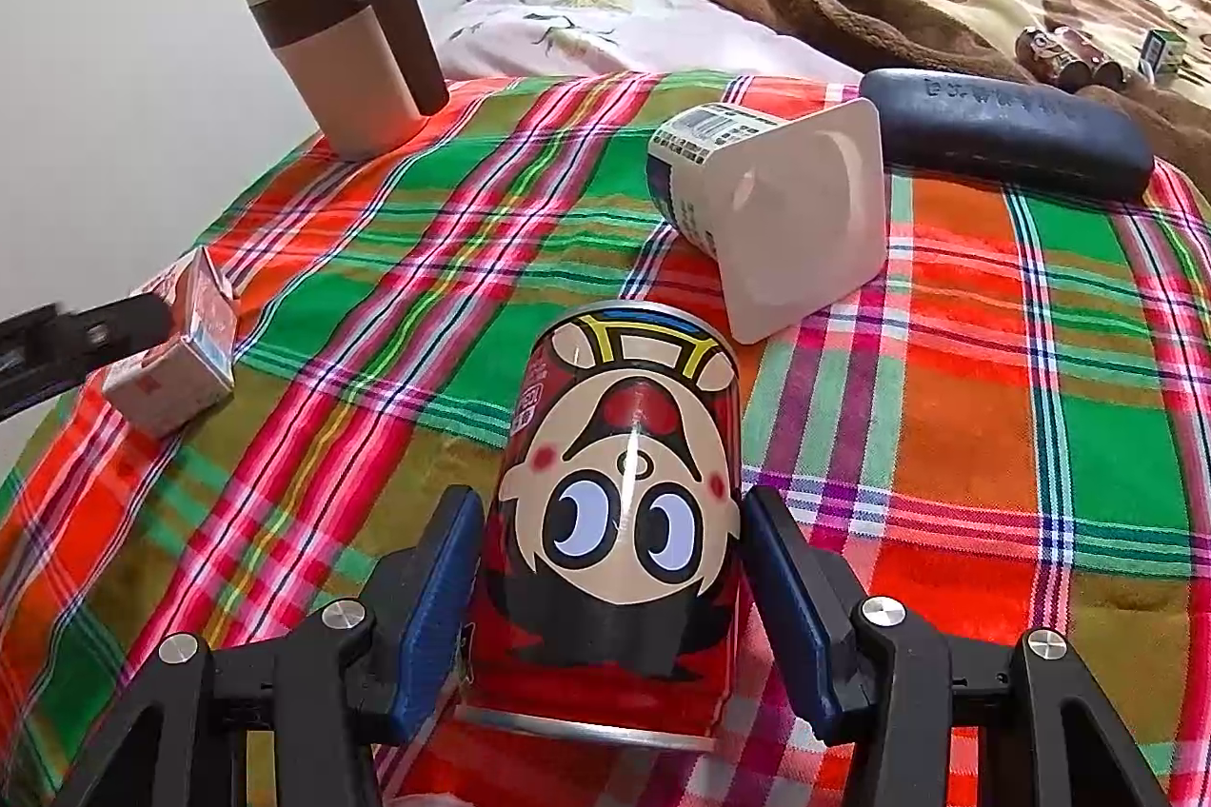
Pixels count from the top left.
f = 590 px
How much distance separates the camera from the cartoon-face can (inches)?
3.5 in
Let's figure out how wide the cartoon-face can is. [inches]
1.8 in
